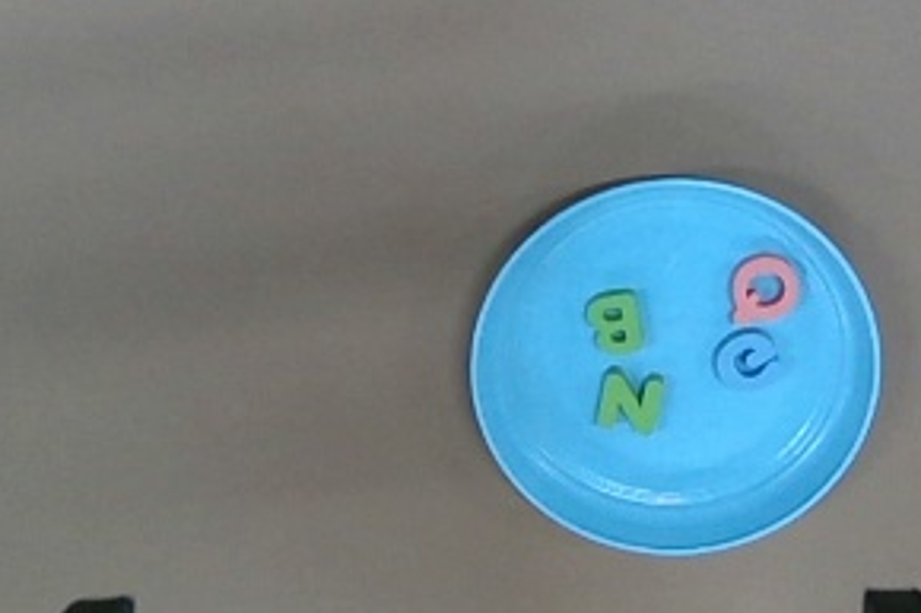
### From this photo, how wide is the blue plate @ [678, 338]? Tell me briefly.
198mm or so.

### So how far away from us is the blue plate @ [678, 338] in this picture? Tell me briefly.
It's about 614mm away.

